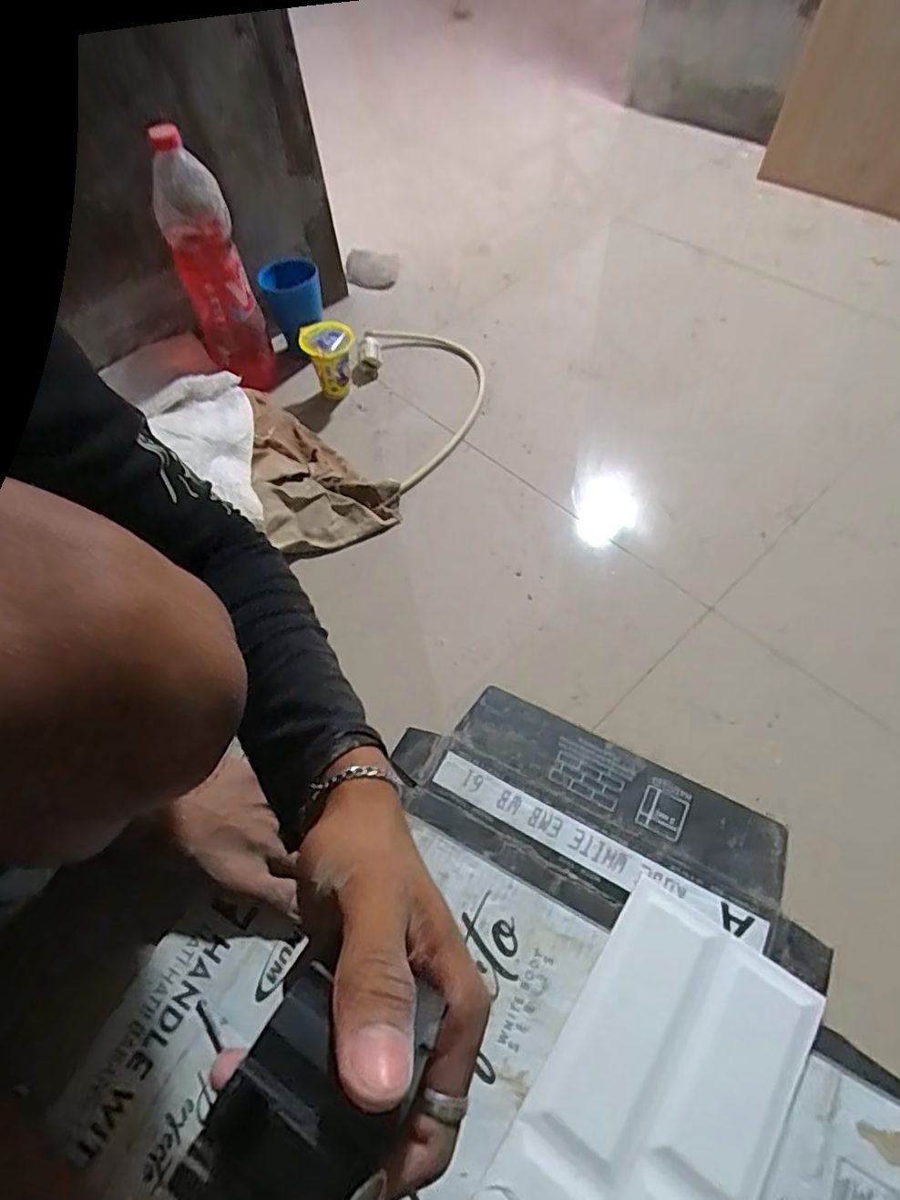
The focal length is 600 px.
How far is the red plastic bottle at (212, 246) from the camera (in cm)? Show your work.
Edge pixels: (157, 124), (262, 391)
True span ~ 36.6 cm
Span in the image = sqrt((262 - 157)**2 + (391 - 124)**2) = 287 px
Distance = focal length * true span / span in the image = 600 * 36.6 / 287 = 76.5 cm
